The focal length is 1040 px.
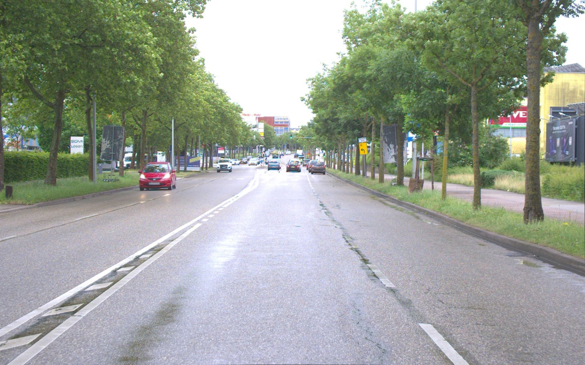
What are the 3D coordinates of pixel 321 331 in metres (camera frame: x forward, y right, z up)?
(9.48, 0.28, -1.38)

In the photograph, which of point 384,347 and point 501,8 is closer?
point 384,347

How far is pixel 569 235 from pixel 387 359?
12.0 meters

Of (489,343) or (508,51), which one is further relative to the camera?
(508,51)

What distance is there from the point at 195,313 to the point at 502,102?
2820cm

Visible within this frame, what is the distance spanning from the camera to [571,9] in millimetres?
23804

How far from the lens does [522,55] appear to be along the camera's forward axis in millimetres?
28131

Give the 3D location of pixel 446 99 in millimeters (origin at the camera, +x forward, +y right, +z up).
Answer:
(36327, 5423, 2748)

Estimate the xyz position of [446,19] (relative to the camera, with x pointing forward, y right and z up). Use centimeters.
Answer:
(3096, 461, 469)

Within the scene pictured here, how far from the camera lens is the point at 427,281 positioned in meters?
13.7

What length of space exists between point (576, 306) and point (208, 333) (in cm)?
464

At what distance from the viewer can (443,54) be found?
31.4 m

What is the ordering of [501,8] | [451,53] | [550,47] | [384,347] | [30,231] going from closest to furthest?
[384,347], [30,231], [501,8], [550,47], [451,53]

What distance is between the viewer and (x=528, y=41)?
2841 cm

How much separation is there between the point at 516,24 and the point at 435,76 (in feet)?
24.8

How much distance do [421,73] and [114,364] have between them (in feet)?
101

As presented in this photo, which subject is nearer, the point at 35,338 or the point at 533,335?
the point at 35,338

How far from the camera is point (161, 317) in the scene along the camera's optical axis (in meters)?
10.1

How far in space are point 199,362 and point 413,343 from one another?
2.08m

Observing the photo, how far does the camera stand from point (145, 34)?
39.0 meters

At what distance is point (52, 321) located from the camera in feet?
31.4

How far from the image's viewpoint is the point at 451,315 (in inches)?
424

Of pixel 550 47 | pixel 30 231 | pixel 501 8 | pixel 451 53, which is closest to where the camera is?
pixel 30 231
